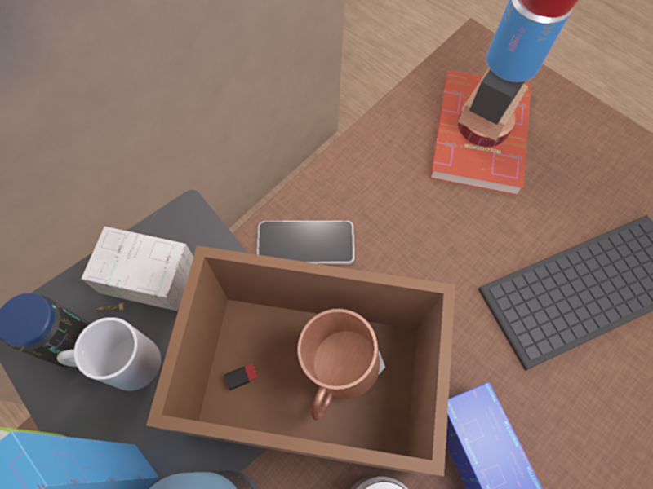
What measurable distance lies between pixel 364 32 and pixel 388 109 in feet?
3.63

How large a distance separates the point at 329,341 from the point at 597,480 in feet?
1.27

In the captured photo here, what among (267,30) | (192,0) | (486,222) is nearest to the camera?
(486,222)

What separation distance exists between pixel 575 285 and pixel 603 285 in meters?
0.04

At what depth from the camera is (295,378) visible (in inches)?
27.58

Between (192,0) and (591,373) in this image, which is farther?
(192,0)

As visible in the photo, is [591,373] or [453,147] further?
[453,147]

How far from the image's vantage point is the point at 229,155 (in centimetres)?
126.8

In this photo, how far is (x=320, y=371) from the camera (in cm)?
68.7

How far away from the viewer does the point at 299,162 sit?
161.3 cm

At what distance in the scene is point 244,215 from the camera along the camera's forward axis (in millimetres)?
1555

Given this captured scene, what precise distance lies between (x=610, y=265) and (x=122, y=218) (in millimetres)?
930

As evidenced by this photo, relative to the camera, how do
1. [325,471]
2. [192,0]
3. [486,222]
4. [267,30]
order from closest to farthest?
[325,471], [486,222], [192,0], [267,30]

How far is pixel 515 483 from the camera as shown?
0.59 metres

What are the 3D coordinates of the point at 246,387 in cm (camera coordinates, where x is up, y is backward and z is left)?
(-19.4, -69.5, 10.9)

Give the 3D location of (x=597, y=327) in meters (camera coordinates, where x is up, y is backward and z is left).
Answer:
(-0.117, -0.724, -0.383)

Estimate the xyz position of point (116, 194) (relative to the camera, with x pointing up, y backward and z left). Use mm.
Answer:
(101, -1035, 424)

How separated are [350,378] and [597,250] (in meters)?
0.42

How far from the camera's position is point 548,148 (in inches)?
33.80

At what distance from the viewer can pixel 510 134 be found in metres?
0.84

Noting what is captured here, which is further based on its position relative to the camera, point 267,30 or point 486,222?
point 267,30

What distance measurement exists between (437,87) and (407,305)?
17.88 inches

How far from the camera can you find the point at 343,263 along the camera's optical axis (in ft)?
2.51
